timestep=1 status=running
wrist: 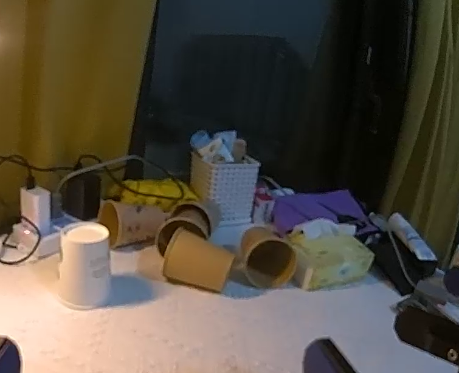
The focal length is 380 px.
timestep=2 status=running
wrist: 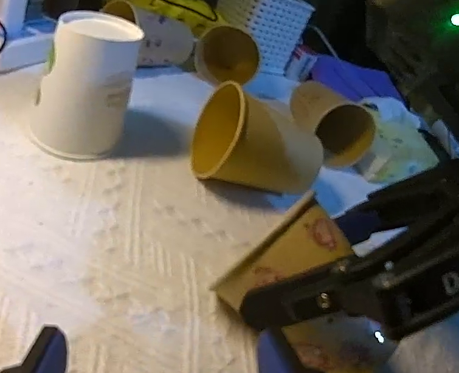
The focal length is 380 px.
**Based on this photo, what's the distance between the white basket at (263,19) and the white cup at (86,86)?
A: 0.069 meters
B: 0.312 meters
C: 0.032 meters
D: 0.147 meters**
B

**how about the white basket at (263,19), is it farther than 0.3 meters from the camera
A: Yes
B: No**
A

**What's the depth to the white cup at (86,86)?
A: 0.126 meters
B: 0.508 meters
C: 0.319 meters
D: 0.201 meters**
D

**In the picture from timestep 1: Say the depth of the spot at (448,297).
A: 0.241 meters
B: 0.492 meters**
B

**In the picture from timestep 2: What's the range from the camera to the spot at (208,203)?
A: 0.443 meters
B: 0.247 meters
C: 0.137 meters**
B

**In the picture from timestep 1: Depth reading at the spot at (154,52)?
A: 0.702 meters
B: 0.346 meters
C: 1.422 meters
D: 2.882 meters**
A

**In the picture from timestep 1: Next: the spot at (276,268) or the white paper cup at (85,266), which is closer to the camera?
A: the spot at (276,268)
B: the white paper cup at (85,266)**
B

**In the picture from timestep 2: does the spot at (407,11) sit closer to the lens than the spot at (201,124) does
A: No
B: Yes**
B

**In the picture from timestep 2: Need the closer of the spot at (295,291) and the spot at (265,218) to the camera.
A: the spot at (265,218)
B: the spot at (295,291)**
B

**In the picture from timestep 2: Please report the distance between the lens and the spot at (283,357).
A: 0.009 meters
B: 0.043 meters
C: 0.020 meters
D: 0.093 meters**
D

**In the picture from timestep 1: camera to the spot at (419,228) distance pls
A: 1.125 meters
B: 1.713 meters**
A

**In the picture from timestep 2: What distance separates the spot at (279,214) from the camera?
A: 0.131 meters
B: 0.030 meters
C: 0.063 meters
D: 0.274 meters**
D

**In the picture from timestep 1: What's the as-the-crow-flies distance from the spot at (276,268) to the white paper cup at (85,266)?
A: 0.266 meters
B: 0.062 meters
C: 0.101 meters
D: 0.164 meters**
A

